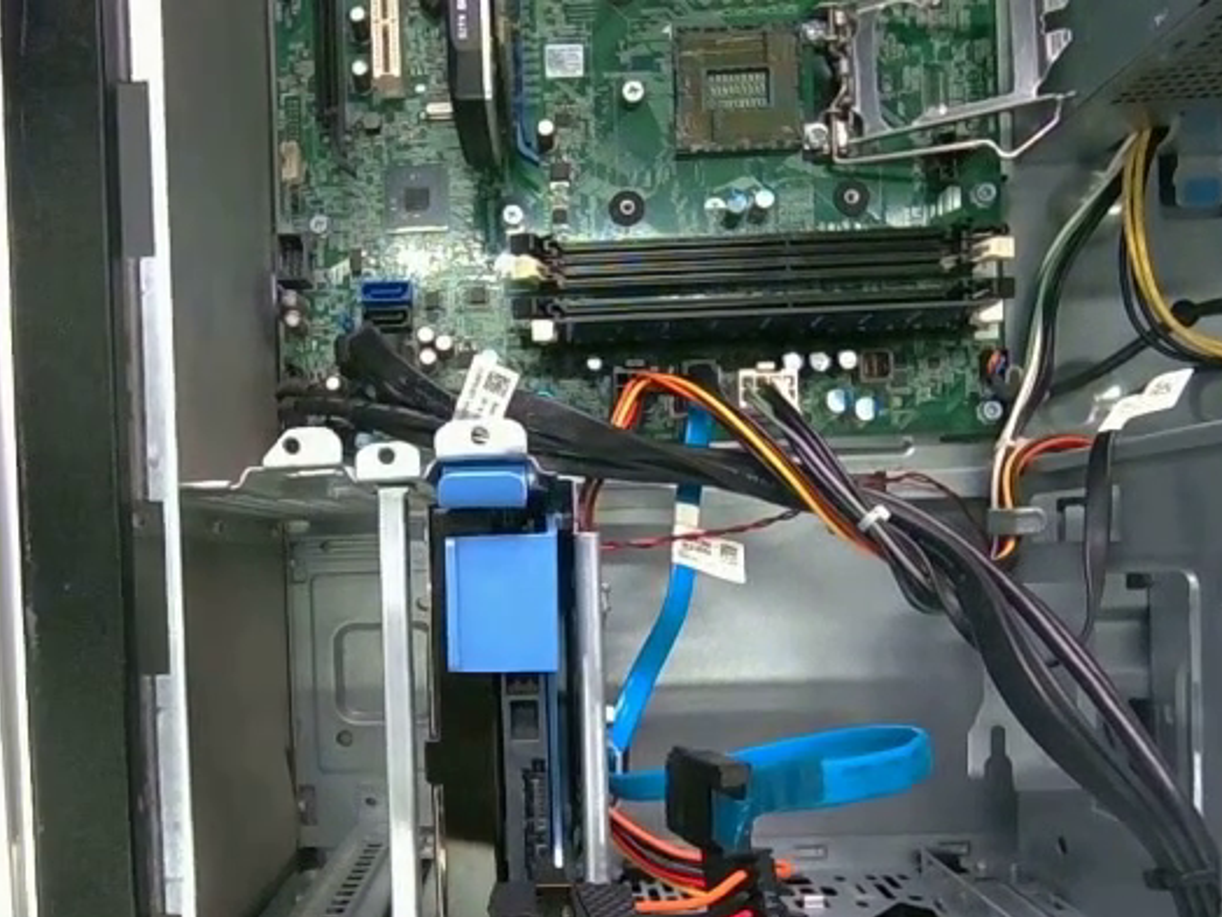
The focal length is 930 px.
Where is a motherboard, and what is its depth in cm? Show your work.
Position in the image: (591, 192)
Endpoints: (281, 219), (1001, 219)
Span in the image = 1001 - 281 = 720 px
Real span ≈ 24.2 cm
Depth = focal length * real span / span in the image = 930 * 24.2 / 720 = 31.3 cm
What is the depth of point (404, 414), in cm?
26.0
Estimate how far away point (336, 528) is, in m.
0.331
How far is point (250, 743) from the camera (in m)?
0.271
